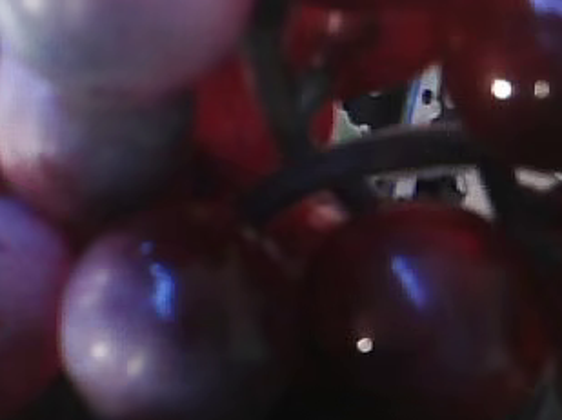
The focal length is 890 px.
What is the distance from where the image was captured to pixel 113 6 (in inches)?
2.77

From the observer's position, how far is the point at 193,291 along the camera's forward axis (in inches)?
3.06

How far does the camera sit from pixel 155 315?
76mm

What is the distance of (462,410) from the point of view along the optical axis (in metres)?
0.084

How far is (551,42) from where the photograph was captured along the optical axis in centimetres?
7.6

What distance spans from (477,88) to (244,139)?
0.086 feet

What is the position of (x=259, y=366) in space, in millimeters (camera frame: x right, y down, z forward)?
(-2, 13, 80)

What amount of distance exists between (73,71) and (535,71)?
0.039 meters

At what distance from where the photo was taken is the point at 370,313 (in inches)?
3.31

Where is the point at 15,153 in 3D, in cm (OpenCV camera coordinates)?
(-2.5, -0.5, 8.4)

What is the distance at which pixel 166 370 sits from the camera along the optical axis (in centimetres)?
7.6

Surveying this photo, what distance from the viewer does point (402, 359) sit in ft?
0.273

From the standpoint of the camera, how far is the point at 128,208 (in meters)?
0.088

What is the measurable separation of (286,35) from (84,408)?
41 millimetres

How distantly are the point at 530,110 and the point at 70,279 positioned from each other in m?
0.044

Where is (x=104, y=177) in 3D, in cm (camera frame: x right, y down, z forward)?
(-1.7, -0.3, 8.4)
